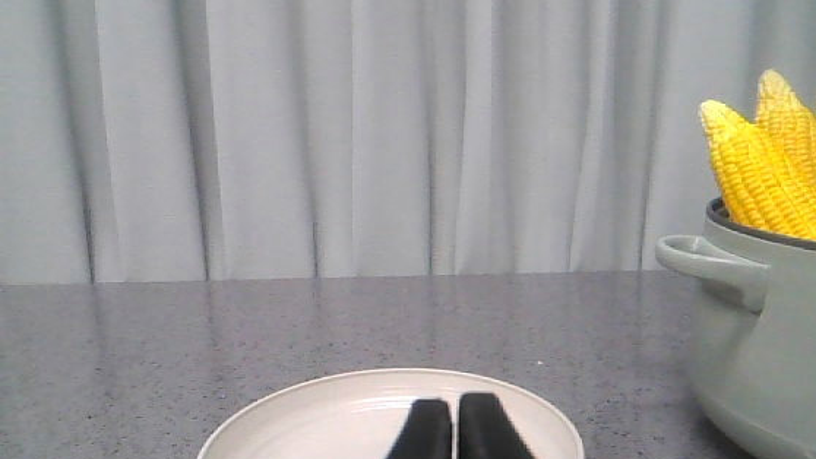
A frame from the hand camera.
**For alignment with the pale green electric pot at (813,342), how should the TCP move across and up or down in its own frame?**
right 17.0cm, down 8.7cm

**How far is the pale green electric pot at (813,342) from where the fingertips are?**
around 27.3cm

